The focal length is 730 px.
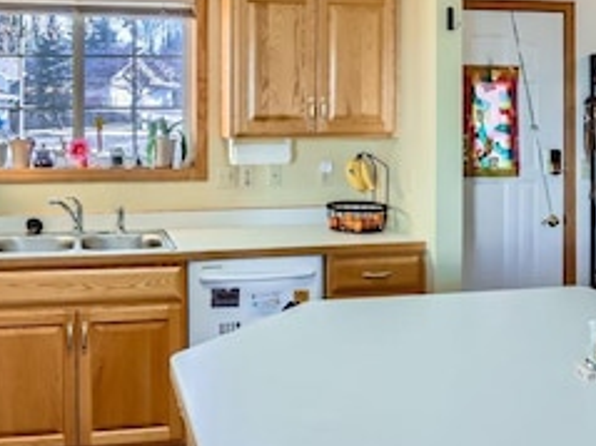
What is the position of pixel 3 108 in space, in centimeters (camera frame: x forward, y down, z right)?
(350, -58, -149)

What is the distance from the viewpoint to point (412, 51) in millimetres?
3434

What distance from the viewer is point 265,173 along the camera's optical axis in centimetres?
382

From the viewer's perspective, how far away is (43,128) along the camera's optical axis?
3.57m

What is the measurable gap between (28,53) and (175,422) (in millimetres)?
1892

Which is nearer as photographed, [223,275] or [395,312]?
[395,312]

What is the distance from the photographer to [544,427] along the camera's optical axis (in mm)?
1527

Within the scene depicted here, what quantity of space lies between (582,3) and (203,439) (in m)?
3.65

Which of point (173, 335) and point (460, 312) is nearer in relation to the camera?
point (460, 312)

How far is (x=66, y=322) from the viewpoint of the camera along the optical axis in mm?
3017

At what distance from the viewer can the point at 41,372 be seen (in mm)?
3028

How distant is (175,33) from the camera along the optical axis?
3663mm

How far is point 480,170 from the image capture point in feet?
13.5

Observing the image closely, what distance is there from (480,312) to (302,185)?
1728 mm

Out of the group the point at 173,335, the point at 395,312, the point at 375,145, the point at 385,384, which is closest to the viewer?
the point at 385,384

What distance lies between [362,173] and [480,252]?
2.82 ft

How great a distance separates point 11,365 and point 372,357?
1.77 metres

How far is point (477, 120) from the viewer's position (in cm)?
406

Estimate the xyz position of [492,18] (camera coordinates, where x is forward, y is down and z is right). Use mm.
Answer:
(4029, -1143, 1064)

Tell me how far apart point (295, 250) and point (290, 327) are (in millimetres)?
1192

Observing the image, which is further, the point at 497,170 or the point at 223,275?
the point at 497,170

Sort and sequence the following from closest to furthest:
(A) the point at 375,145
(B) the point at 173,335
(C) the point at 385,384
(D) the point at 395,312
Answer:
(C) the point at 385,384 → (D) the point at 395,312 → (B) the point at 173,335 → (A) the point at 375,145

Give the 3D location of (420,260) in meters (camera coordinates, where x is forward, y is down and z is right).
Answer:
(3.40, 0.14, 0.53)
